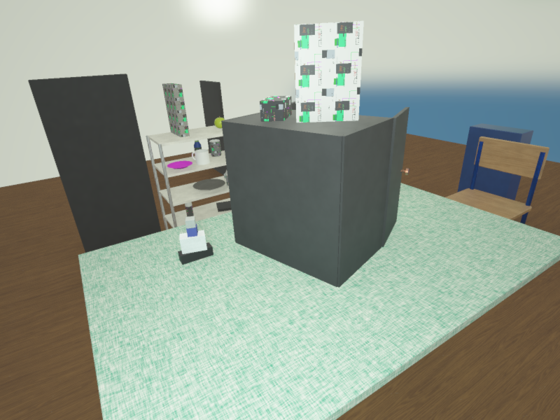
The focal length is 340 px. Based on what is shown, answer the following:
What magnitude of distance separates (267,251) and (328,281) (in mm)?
269

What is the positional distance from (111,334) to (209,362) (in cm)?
30.9

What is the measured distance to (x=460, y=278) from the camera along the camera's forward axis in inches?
42.80

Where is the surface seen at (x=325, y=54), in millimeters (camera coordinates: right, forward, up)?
(132, 984, 452)

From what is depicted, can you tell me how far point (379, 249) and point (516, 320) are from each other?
127.8 cm

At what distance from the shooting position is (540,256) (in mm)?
1181

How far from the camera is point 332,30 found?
0.957 metres

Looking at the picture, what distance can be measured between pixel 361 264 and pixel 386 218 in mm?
201

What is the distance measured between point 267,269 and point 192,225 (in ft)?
1.021

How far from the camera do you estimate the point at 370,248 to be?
47.17 inches

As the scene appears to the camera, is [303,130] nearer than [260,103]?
Yes

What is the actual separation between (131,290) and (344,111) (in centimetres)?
89.4

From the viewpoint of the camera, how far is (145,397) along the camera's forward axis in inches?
29.68

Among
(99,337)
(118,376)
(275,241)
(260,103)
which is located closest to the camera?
(118,376)

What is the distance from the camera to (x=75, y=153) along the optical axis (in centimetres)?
239.9

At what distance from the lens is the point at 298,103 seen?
1.045 meters

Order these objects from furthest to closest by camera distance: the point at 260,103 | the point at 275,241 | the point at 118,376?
the point at 275,241 → the point at 260,103 → the point at 118,376

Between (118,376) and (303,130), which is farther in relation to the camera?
(303,130)

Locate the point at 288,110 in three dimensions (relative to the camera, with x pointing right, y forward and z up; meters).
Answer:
(0.028, 1.159, 0.343)

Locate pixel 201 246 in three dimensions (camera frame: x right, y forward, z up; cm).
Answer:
(-28.8, 123.5, -13.2)

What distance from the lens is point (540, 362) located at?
1672 mm

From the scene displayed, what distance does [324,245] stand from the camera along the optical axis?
1.047 metres
